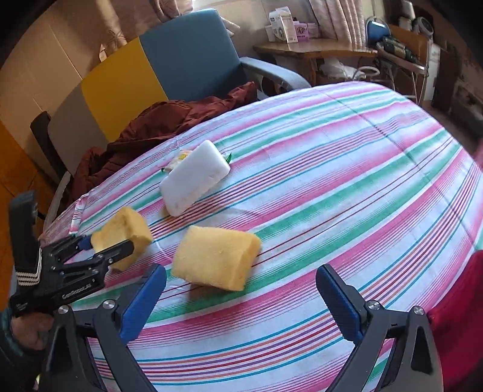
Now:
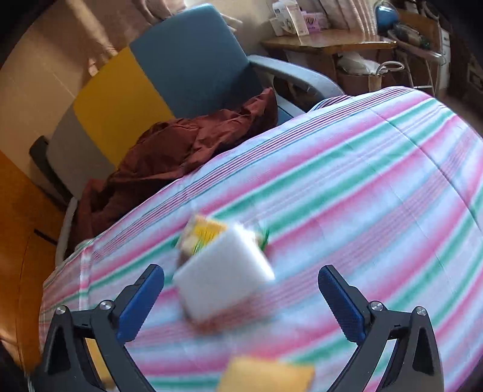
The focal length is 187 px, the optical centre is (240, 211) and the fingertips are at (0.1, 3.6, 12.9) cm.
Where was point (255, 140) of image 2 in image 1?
[231, 111]
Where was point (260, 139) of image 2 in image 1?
[236, 111]
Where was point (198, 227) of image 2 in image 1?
[183, 155]
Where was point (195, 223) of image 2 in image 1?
[180, 154]
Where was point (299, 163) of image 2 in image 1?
[258, 122]
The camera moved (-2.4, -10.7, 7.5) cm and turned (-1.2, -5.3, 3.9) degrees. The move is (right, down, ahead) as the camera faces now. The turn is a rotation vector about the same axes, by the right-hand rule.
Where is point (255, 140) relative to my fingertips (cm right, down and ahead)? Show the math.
In image 1: (231, 111)
Lens distortion: too large to triangulate
Depth by eye ≈ 27.6 cm
Right of the camera ≈ 2.3 cm
Down from the camera ≈ -11.1 cm
Offset = (right, down, depth) − fingertips = (2.3, -11.1, 27.6) − (0.1, 3.6, 12.9) = (2.2, -14.7, 14.7) cm
Between the fingers? no
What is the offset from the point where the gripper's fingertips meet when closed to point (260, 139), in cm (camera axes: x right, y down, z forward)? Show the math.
In image 1: (236, 111)
Lens distortion: too large to triangulate
Depth by eye ≈ 27.2 cm
Right of the camera ≈ 3.2 cm
Down from the camera ≈ -11.2 cm
Offset = (right, down, depth) − fingertips = (3.2, -11.2, 27.2) − (0.1, 3.6, 12.9) = (3.1, -14.8, 14.3) cm
Between the fingers? no
